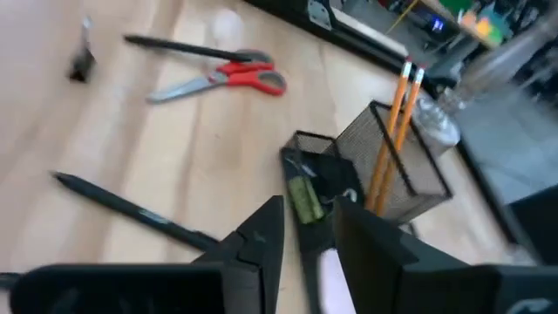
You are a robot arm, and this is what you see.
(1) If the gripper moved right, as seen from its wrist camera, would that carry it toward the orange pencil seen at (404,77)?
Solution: Yes.
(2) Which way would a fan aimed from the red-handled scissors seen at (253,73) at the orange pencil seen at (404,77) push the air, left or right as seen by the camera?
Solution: Right.
